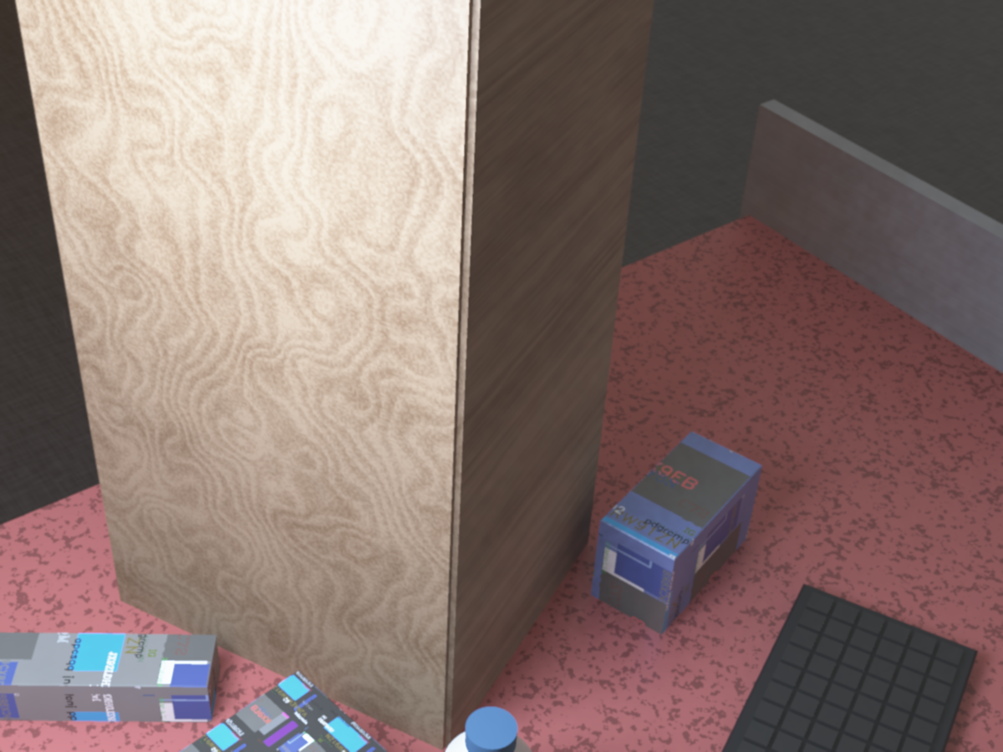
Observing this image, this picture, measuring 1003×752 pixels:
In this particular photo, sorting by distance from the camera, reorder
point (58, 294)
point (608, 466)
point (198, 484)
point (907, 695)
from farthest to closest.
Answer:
point (58, 294) → point (608, 466) → point (907, 695) → point (198, 484)

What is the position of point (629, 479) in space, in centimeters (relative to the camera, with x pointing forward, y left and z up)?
(115.1, -10.4, -8.4)

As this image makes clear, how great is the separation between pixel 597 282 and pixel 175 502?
0.308 m

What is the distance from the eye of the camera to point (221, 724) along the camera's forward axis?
848mm

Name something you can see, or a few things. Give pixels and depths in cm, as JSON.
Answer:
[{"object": "box", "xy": [674, 531], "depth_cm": 99.4}]

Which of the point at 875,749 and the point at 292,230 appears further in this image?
the point at 875,749

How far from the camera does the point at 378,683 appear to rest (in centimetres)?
92.6

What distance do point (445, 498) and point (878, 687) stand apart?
0.369 metres

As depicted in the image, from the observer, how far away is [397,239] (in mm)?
705

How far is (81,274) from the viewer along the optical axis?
83.8 centimetres

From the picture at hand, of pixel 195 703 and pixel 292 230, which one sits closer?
pixel 292 230

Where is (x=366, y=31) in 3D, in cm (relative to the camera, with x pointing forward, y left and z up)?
(64.5, 6.1, 15.7)

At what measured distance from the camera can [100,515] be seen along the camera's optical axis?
1.090m

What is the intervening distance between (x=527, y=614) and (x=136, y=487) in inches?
11.20

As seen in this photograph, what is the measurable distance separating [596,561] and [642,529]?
51 mm

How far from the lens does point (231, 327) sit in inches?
31.53

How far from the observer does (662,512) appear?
3.310 feet

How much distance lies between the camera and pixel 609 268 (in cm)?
91.1
